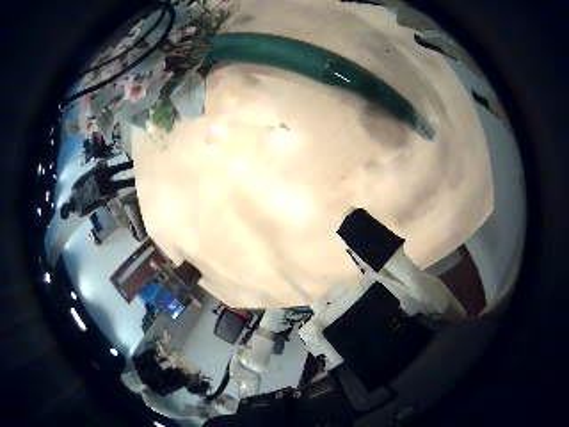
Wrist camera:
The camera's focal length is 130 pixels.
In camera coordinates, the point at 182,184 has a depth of 25.0 centimeters.
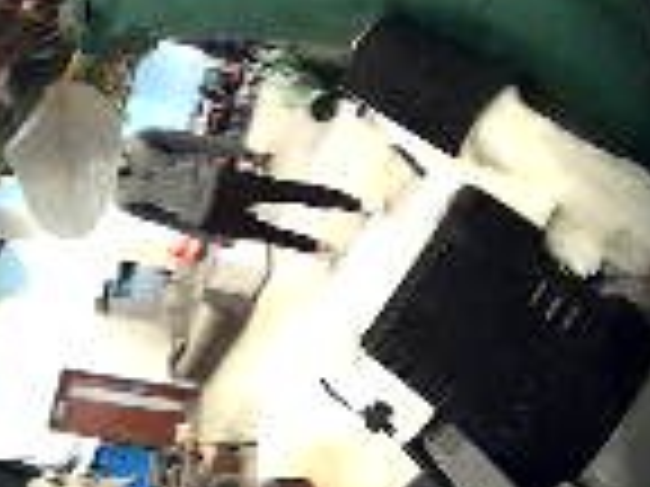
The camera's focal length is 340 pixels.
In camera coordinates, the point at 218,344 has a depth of 359.9 centimeters.
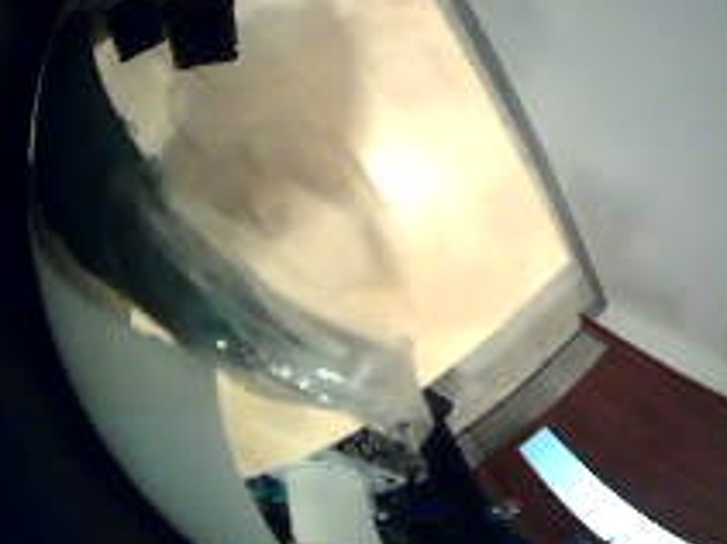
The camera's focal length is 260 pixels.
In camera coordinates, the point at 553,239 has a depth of 15.5 centimeters.
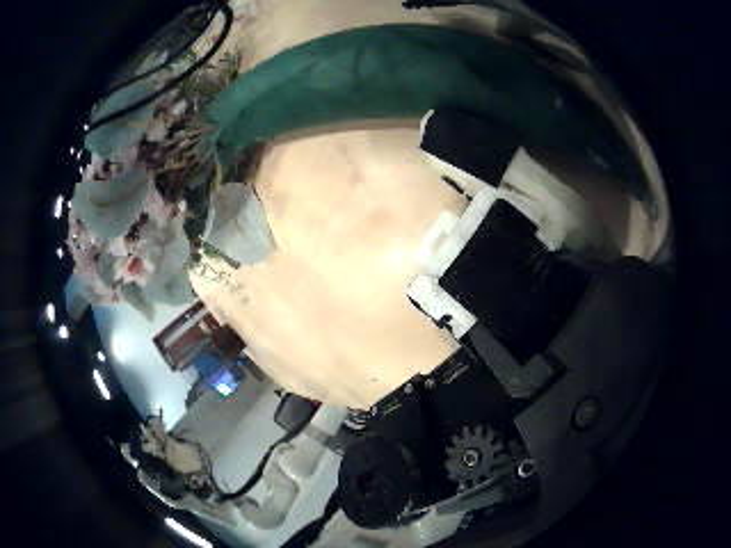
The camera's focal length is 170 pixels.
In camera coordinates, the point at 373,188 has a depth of 8.2 centimeters.
